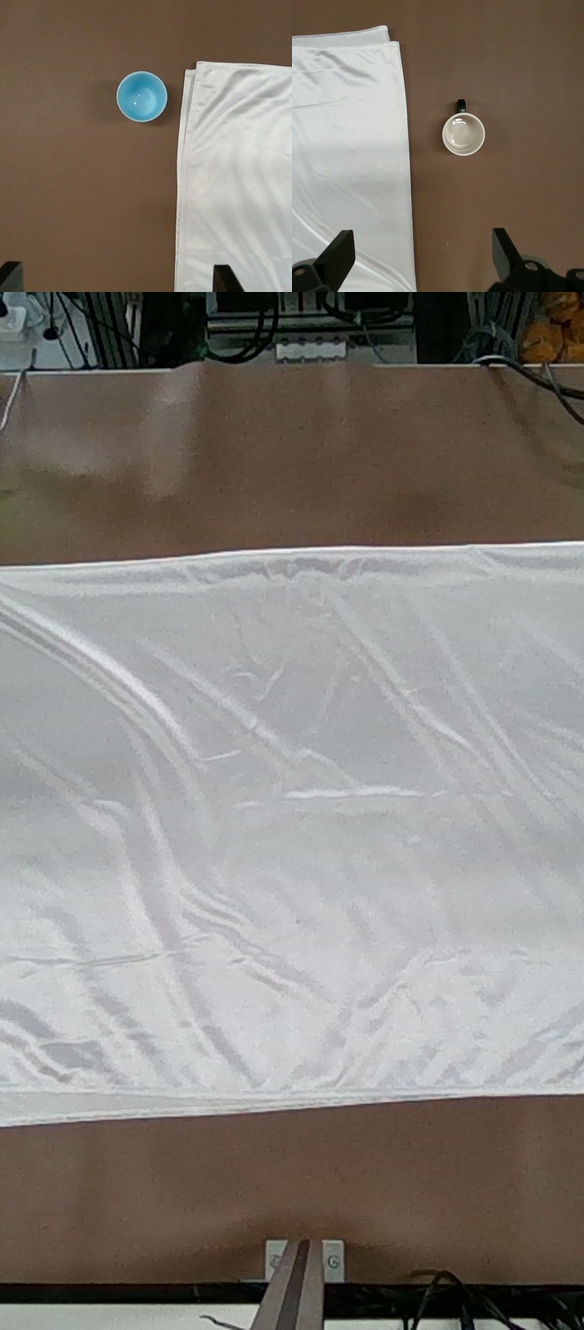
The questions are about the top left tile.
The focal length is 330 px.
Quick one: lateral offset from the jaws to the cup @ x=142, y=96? Right 1.6 cm
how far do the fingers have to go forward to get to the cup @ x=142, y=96 Approximately 42.3 cm
